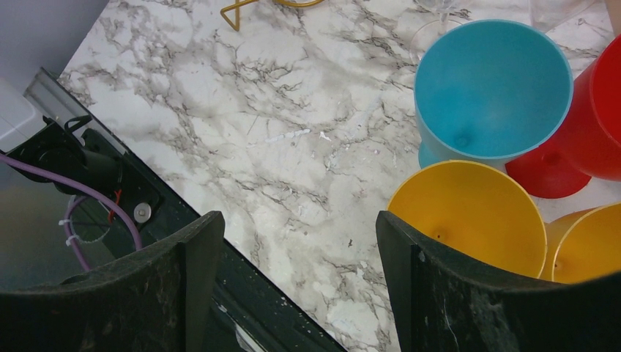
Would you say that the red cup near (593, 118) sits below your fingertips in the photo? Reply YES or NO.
NO.
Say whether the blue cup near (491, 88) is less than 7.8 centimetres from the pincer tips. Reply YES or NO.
NO.
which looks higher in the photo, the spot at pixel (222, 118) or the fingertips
The spot at pixel (222, 118).
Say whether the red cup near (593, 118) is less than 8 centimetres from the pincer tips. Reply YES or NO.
NO.
